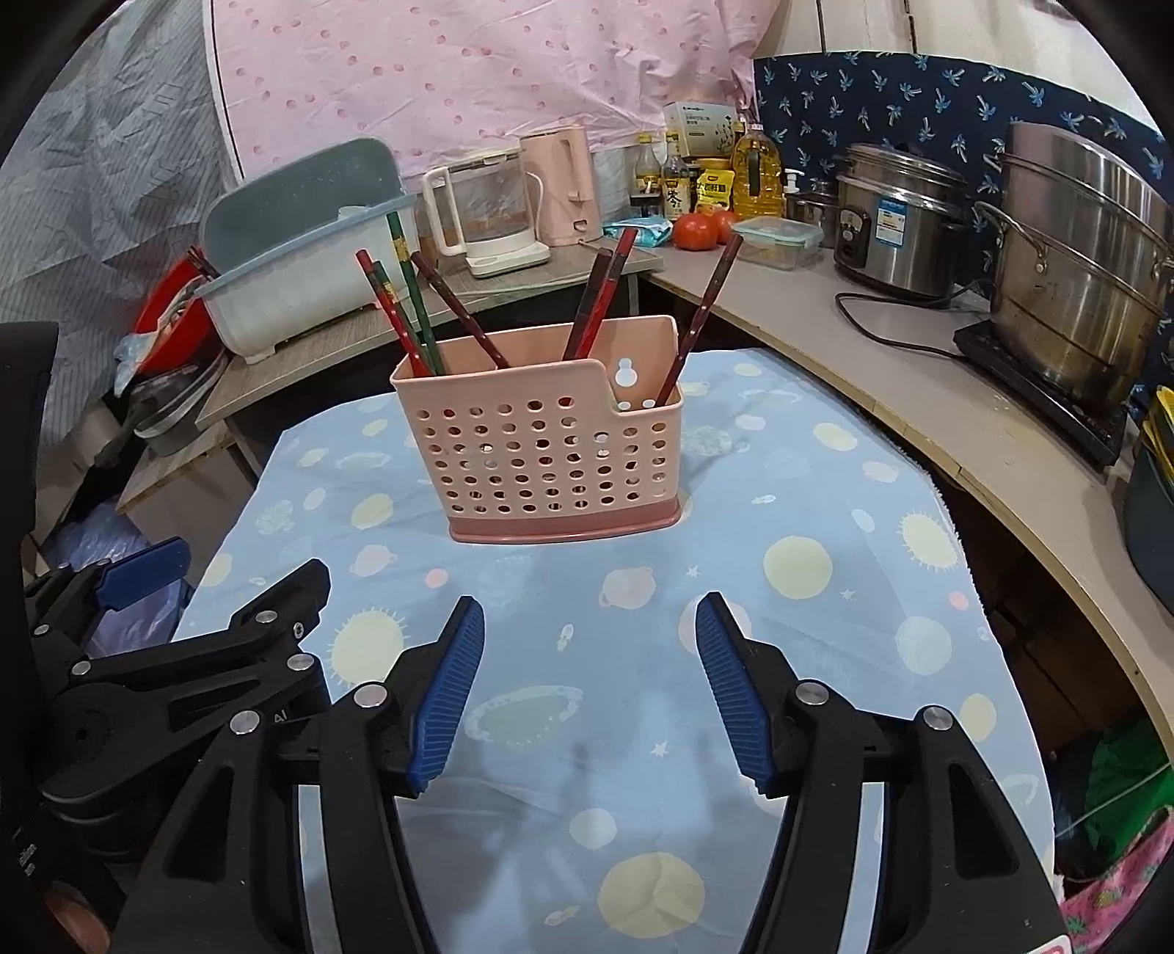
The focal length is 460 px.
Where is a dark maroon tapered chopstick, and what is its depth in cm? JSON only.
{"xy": [422, 263], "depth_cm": 26.5}
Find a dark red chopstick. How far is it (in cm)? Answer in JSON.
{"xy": [735, 240], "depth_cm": 26.7}
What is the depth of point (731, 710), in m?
0.08
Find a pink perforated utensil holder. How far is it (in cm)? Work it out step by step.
Pixel: (544, 448)
Endpoints: (419, 448), (680, 419)
Size in pixels = sqrt((680 - 419)**2 + (448 - 419)**2) = 263 px
Real size ~ 18.1 cm
Distance from the camera = focal length * real size / size in pixels = 460 * 18.1 / 263 = 31.7 cm
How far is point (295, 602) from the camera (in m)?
0.12
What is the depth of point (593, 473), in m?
0.31
